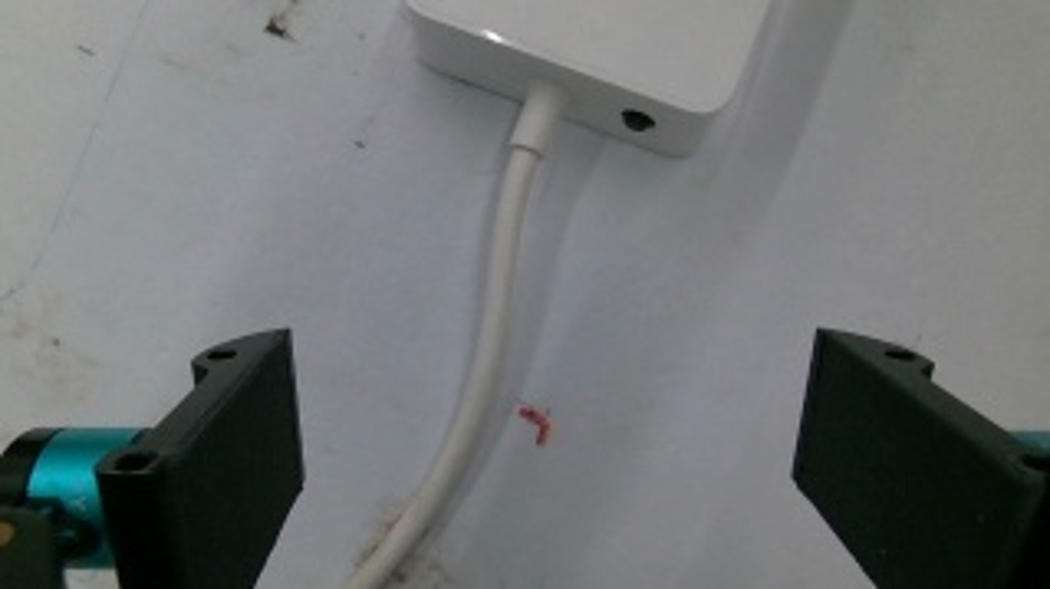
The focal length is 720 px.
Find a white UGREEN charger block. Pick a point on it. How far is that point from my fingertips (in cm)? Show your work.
Where the fingertips would meet: at (552, 406), depth ≈ 11.2 cm
White UGREEN charger block: at (640, 37), depth ≈ 17.1 cm
Forward = object depth - fingertip depth = 17.1 - 11.2 = 5.9 cm
Right of the fingertips ≈ 2.7 cm
Down from the fingertips ≈ -8.5 cm
Distance = √(forward² + right² + down²) = √(5.9² + 2.7² + (-8.5)²) = 10.7 cm
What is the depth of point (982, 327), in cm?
19.0
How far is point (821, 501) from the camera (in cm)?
10.4
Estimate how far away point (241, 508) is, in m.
0.09
